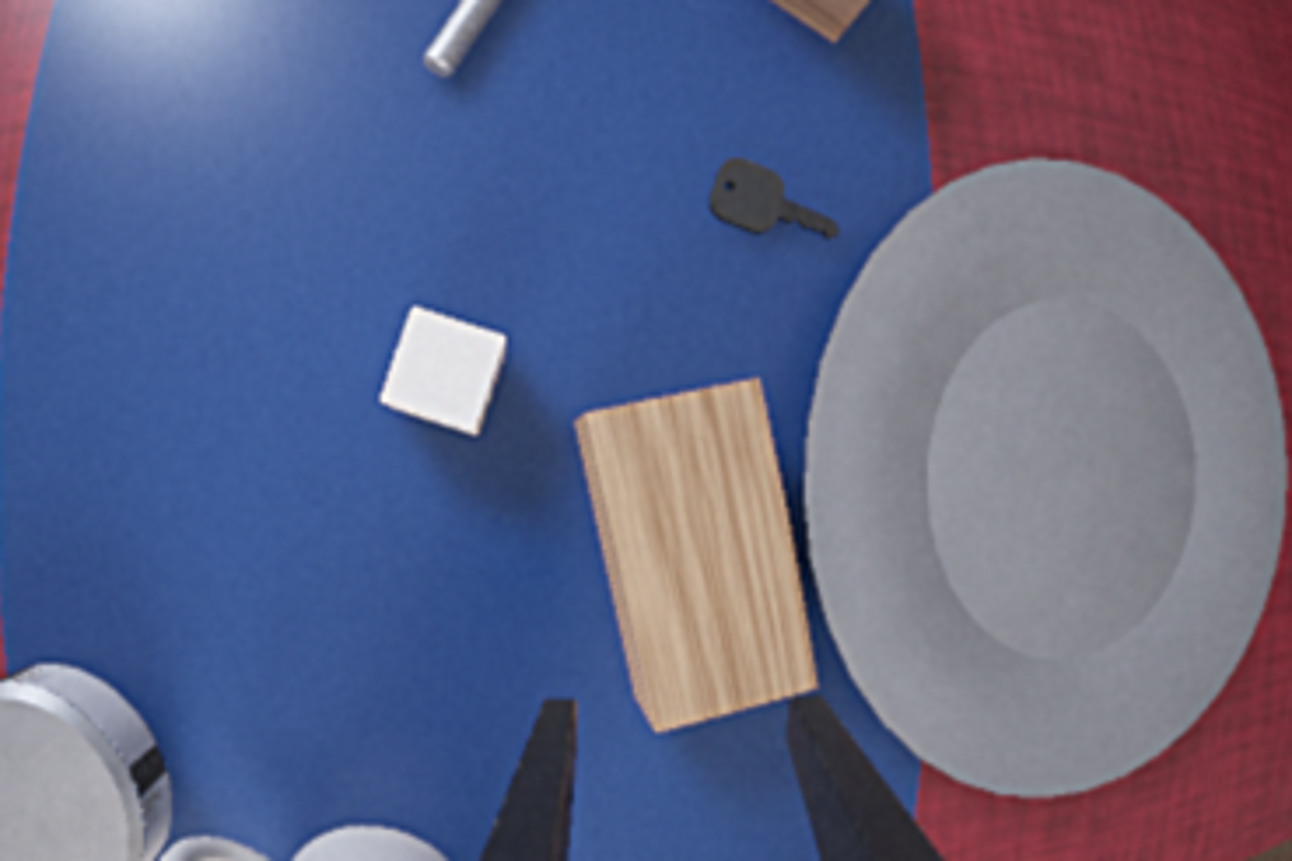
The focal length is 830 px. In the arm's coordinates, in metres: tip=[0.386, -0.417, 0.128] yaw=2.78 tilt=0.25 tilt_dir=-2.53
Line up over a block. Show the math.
Block: at (698, 551)
Spot straight below the gripper: (591, 588)
Offset right in the picture ≈ 0.027 m
Offset up in the picture ≈ 0.016 m
Picture right, in the arm's axes = (cos(yaw), sin(yaw)) = (cos(2.78), sin(2.78)) = (-0.935, 0.354)
Picture up, in the arm's axes = (-sin(yaw), cos(yaw)) = (-0.354, -0.935)
Move = offset right · picture right + offset up · picture up = 0.027 · (-0.935, 0.354) + 0.016 · (-0.354, -0.935) = (-0.031, -0.005) m
Goal = tip + move = (0.386, -0.417) + (-0.031, -0.005) = (0.355, -0.422) m
Length of the move = √((-0.031)² + (-0.005)²) = 0.031 m
Lined up already (within 0.02 m)? 0.031 ≥ 0.02, so no
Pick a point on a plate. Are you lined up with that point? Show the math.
Plate: at (1045, 477)
Spot straight below the gripper: (591, 588)
Offset right in the picture ≈ 0.172 m
Offset up in the picture ≈ 0.036 m
Picture right, in the arm's axes = (cos(yaw), sin(yaw)) = (cos(2.78), sin(2.78)) = (-0.935, 0.354)
Picture up, in the arm's axes = (-sin(yaw), cos(yaw)) = (-0.354, -0.935)
Move = offset right · picture right + offset up · picture up = 0.172 · (-0.935, 0.354) + 0.036 · (-0.354, -0.935) = (-0.174, 0.027) m
Goal = tip + move = (0.386, -0.417) + (-0.174, 0.027) = (0.212, -0.390) m
Length of the move = √((-0.174)² + 0.027²) = 0.176 m
Lined up (within 0.02 m)? 0.176 ≥ 0.02, so no
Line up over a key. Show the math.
Key: at (761, 201)
Spot straight below the gripper: (591, 588)
Offset right in the picture ≈ 0.059 m
Offset up in the picture ≈ 0.130 m
Picture right, in the arm's axes = (cos(yaw), sin(yaw)) = (cos(2.78), sin(2.78)) = (-0.935, 0.354)
Picture up, in the arm's axes = (-sin(yaw), cos(yaw)) = (-0.354, -0.935)
Move = offset right · picture right + offset up · picture up = 0.059 · (-0.935, 0.354) + 0.130 · (-0.354, -0.935) = (-0.101, -0.101) m
Goal = tip + move = (0.386, -0.417) + (-0.101, -0.101) = (0.285, -0.518) m
Length of the move = √((-0.101)² + (-0.101)²) = 0.143 m
Lined up already (within 0.02 m)? 0.143 ≥ 0.02, so no
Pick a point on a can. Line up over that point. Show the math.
Can: at (57, 785)
Spot straight below the gripper: (591, 588)
Offset right in the picture ≈ -0.178 m
Offset up in the picture ≈ -0.061 m
Picture right, in the arm's axes = (cos(yaw), sin(yaw)) = (cos(2.78), sin(2.78)) = (-0.935, 0.354)
Picture up, in the arm's axes = (-sin(yaw), cos(yaw)) = (-0.354, -0.935)
Move = offset right · picture right + offset up · picture up = -0.178 · (-0.935, 0.354) + (-0.061) · (-0.354, -0.935) = (0.188, -0.006) m
Goal = tip + move = (0.386, -0.417) + (0.188, -0.006) = (0.574, -0.423) m
Length of the move = √(0.188² + (-0.006)²) = 0.188 m
Lined up already (within 0.02 m)? 0.188 ≥ 0.02, so no
